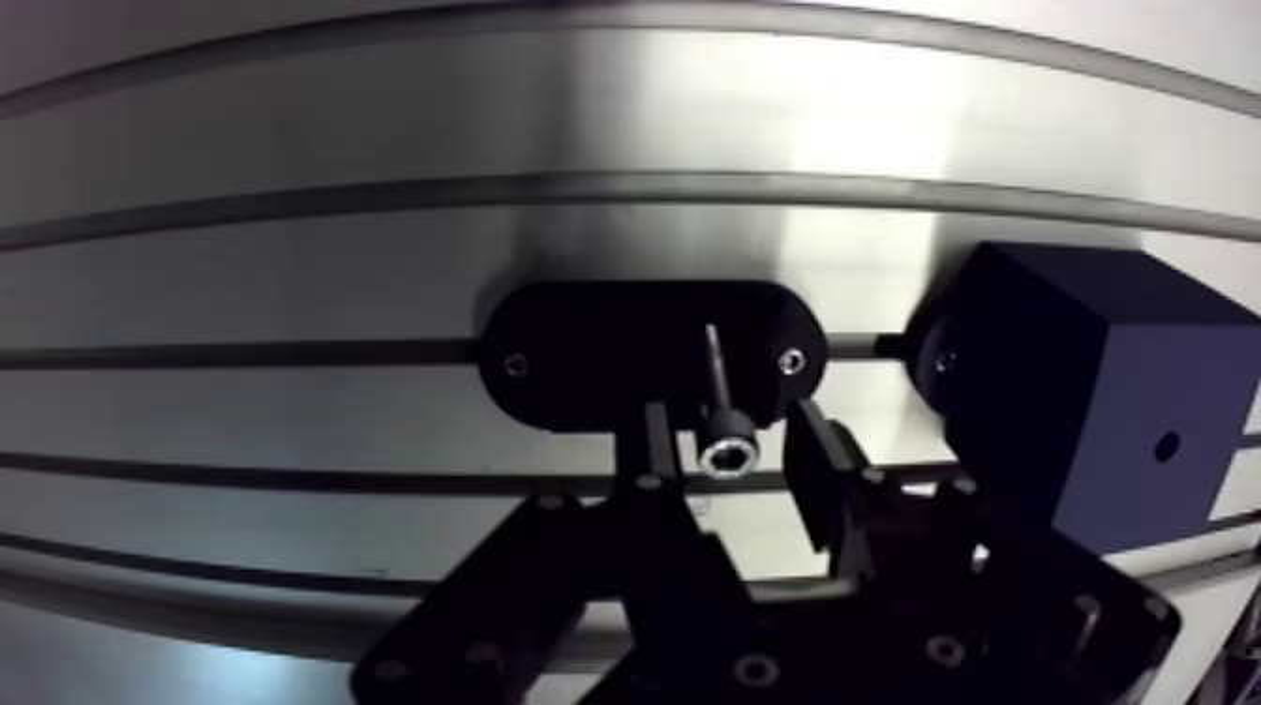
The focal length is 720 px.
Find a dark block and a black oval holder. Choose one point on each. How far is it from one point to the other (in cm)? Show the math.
Dark block: at (1108, 375), depth ≈ 14.6 cm
Black oval holder: at (582, 357), depth ≈ 20.8 cm
Difference in the image plane ≈ 13.1 cm
Depth difference = 20.8 − 14.6 = 6.2 cm
Straight-line distance = √(difference in the image plane² + depth difference²) = √(13.1² + 6.2²) = 14.5 cm
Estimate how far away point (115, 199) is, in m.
0.197
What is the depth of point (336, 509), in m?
0.247
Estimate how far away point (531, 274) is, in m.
0.211
